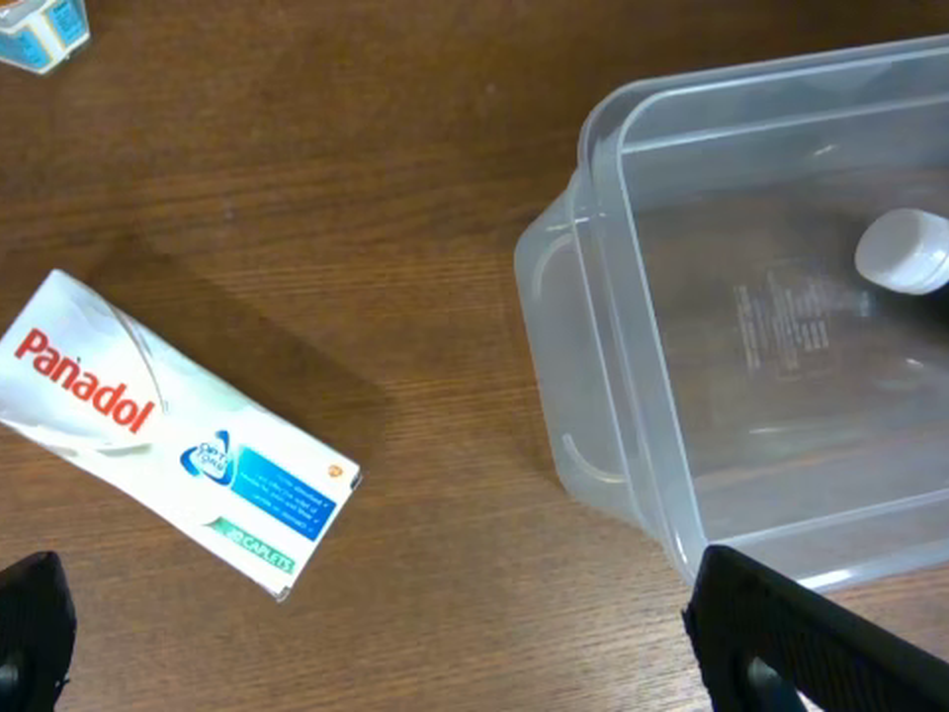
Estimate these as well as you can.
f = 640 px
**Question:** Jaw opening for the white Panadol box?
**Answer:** 0.045 m

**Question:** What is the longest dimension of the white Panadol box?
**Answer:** 0.118 m

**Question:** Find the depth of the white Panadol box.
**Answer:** 0.201 m

